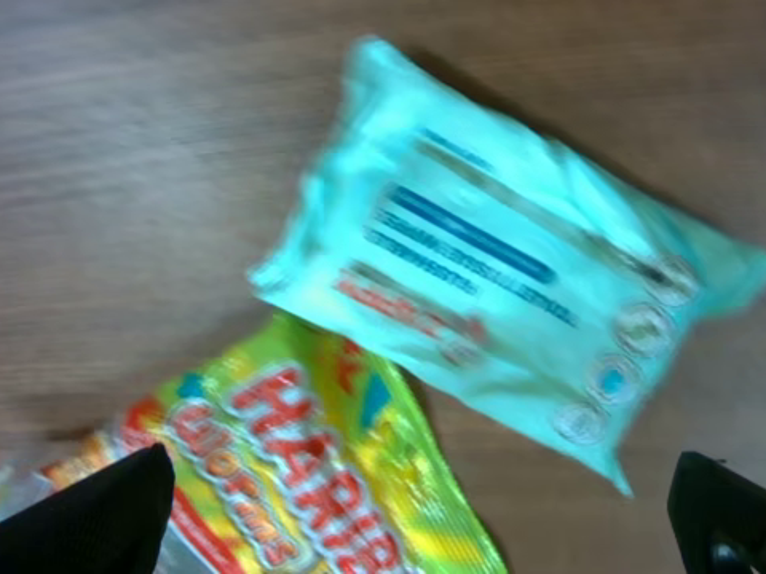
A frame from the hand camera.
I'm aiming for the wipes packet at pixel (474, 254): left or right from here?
right
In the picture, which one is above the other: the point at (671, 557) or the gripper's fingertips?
the gripper's fingertips
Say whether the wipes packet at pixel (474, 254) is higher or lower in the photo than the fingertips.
higher
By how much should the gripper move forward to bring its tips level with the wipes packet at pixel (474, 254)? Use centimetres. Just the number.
6.2
